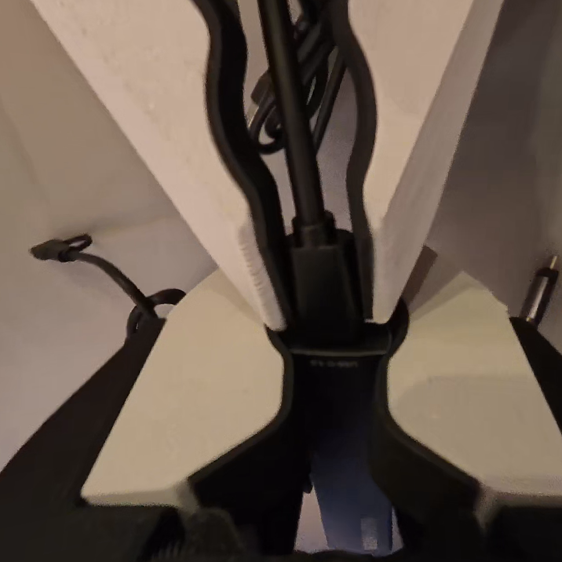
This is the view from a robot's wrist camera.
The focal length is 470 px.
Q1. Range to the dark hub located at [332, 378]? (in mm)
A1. The distance from the camera to the dark hub located at [332, 378] is 93 millimetres.

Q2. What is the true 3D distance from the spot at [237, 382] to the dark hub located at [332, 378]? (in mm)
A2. In the real scene, the spot at [237, 382] and the dark hub located at [332, 378] are separated by 21 millimetres, point to point.

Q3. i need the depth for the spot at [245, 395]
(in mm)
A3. In camera coordinates, the spot at [245, 395] has a depth of 78 millimetres.

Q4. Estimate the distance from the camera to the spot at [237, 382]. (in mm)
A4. The camera depth at the spot at [237, 382] is 81 millimetres.

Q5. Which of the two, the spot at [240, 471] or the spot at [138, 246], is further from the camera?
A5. Of the two, the spot at [240, 471] and the spot at [138, 246], the farther is the spot at [138, 246].

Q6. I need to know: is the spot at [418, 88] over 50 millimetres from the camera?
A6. Yes

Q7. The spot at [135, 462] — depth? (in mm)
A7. Looking through the camera, the spot at [135, 462] is about 70 millimetres away.

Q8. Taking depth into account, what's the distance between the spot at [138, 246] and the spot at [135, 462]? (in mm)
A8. The distance separating the spot at [138, 246] and the spot at [135, 462] is roughly 228 millimetres.

